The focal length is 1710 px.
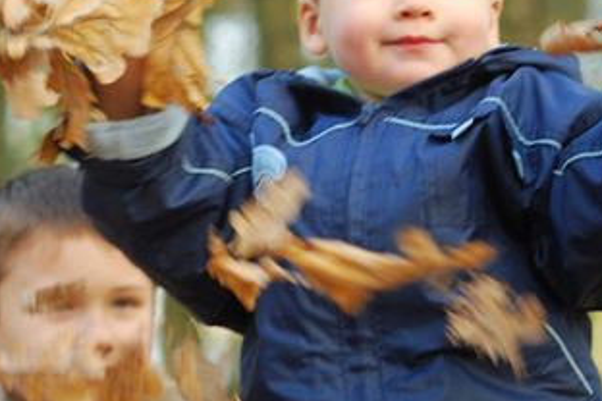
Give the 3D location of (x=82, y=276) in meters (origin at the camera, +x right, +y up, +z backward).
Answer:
(-0.47, -0.17, -3.70)

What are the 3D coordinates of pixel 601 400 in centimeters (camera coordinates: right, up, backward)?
(44, -29, -253)

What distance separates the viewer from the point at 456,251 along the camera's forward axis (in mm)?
2429

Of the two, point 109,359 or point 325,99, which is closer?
point 325,99

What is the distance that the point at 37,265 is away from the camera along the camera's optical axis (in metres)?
3.77

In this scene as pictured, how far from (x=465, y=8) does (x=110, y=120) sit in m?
0.61

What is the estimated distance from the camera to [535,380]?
2476mm

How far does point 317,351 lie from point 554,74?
55 centimetres

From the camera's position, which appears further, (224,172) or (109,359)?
(109,359)

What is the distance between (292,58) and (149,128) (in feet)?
28.5

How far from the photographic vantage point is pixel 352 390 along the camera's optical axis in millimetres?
2459

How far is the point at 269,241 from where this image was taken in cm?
248

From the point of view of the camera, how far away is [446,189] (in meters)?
2.51

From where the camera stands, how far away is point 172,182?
2.53 m

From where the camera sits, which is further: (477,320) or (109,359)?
(109,359)

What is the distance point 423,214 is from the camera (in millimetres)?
2503

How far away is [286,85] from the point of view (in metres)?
2.77

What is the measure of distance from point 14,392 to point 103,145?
1.30m

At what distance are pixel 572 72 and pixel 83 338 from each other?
1360 mm

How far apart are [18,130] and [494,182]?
75.2 ft

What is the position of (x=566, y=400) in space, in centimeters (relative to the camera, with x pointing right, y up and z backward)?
(38, -29, -248)
